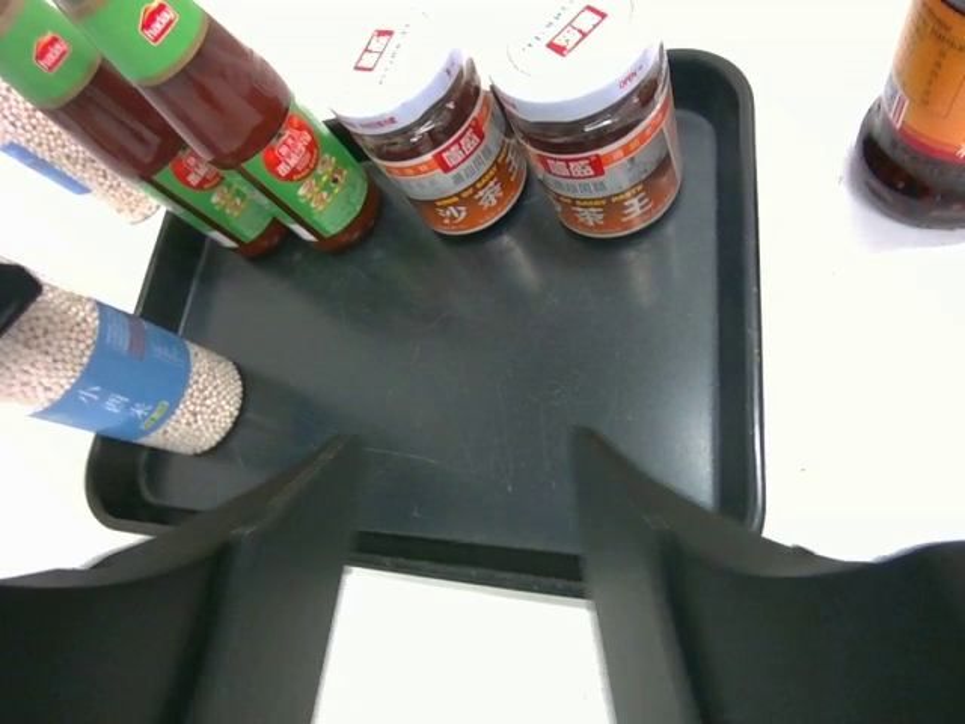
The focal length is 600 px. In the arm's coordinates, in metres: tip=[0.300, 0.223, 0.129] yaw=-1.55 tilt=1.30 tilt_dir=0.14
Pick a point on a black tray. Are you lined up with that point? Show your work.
Black tray: at (498, 347)
Where the gripper would land if lowered vertically: (578, 511)
Gap right in the image ≈ -0.031 m
Gap up in the image ≈ 0.079 m
Image right, in the arm's axes = (cos(yaw), sin(yaw)) = (cos(-1.55), sin(-1.55)) = (0.021, -1.000)
Image up, in the arm's axes = (-sin(yaw), cos(yaw)) = (1.000, 0.021)
Move = gap right · image right + gap up · image up = -0.031 · (0.021, -1.000) + 0.079 · (1.000, 0.021) = (0.078, 0.033) m
Target = tip + move = (0.300, 0.223) + (0.078, 0.033) = (0.378, 0.256) m
Distance to move = √(0.078² + 0.033²) = 0.085 m
Lined up (within 0.02 m)? 0.085 ≥ 0.02, so no
